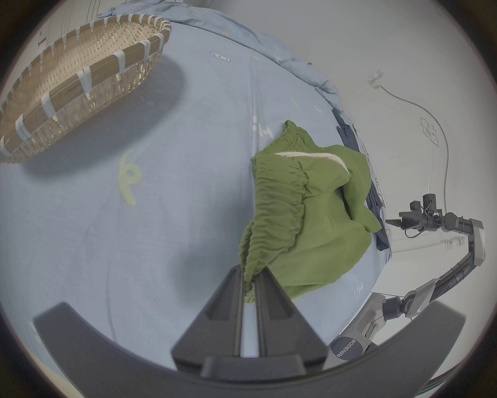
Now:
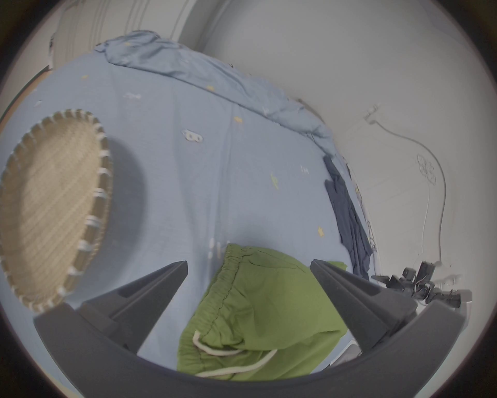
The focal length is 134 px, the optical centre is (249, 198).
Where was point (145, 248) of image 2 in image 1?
[185, 111]
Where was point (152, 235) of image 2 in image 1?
[193, 103]
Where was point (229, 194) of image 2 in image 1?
[262, 97]
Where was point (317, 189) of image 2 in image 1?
[331, 129]
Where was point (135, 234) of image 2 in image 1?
[174, 99]
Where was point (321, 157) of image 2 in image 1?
[330, 109]
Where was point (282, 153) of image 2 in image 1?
[298, 91]
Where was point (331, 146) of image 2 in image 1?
[338, 102]
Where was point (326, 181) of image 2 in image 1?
[337, 127]
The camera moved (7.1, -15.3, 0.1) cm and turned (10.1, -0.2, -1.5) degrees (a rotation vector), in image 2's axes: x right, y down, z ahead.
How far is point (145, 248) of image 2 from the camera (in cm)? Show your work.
Match in image 1: (185, 111)
Lens distortion: too large to triangulate
Depth by eye: about 15.1 cm
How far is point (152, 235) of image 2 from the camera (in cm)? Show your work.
Match in image 1: (193, 103)
Lens distortion: too large to triangulate
Depth by eye: about 16.3 cm
